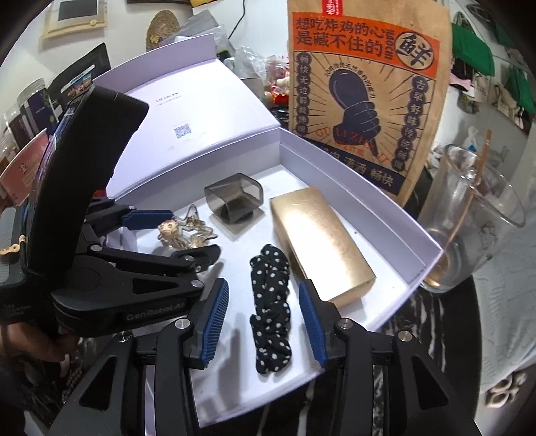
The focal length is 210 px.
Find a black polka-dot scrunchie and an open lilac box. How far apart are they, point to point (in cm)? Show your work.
Black polka-dot scrunchie: at (271, 305), depth: about 13.0 cm
Open lilac box: at (385, 198), depth: about 14.3 cm
Offset in the image plane: about 11.9 cm
Depth offset = 14.3 - 13.0 = 1.3 cm
Distance = sqrt(offset in the image plane^2 + depth offset^2) = sqrt(11.9^2 + 1.3^2) = 12.0 cm
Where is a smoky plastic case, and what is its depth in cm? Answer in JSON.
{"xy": [236, 198], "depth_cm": 18.9}
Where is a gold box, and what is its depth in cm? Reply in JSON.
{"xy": [318, 238], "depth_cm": 14.5}
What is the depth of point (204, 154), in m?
0.21
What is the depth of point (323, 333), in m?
0.07
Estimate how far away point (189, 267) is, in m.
0.12
